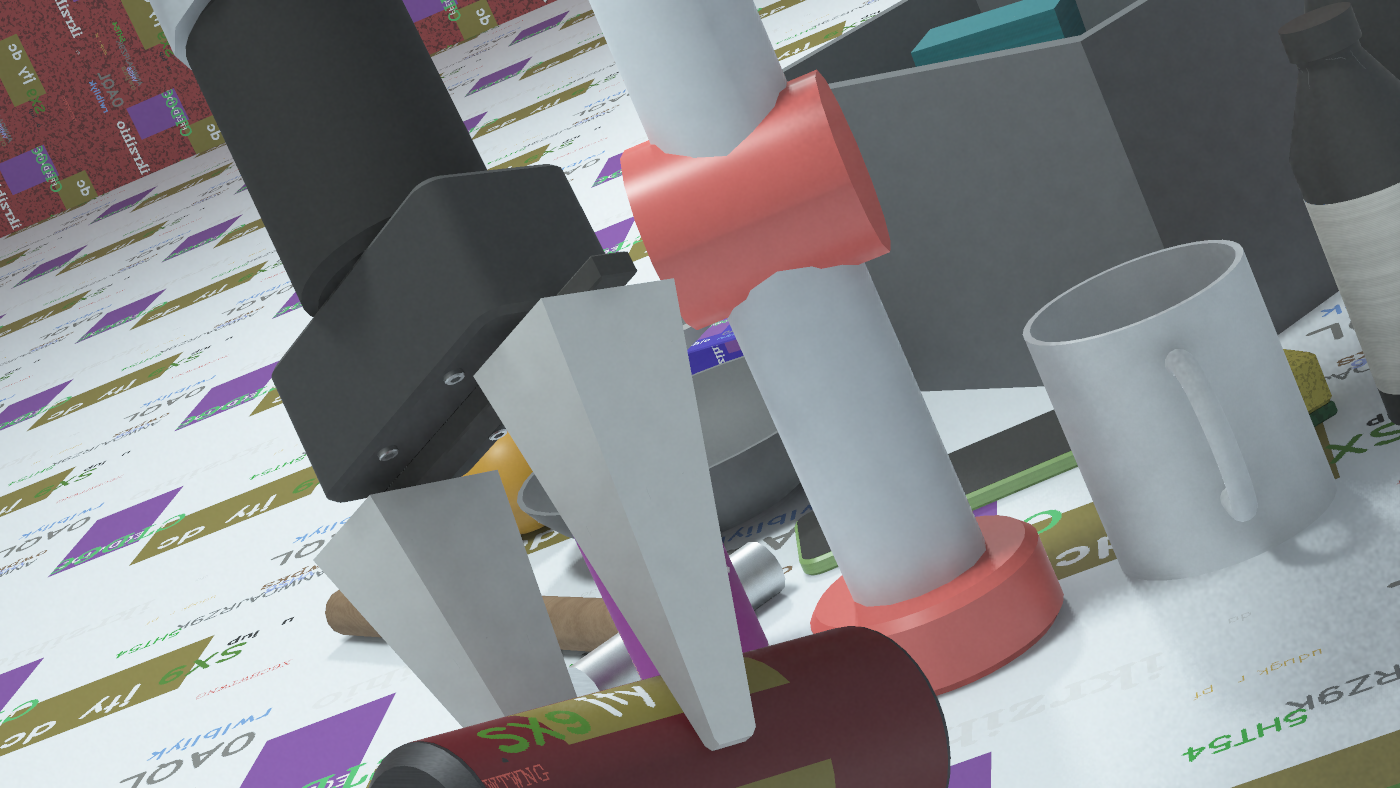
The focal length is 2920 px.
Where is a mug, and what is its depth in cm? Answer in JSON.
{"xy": [1181, 411], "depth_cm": 110.8}
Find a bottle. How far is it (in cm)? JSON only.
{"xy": [1351, 176], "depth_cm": 114.3}
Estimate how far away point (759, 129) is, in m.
1.090
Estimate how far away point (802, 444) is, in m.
1.127
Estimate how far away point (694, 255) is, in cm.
109.2
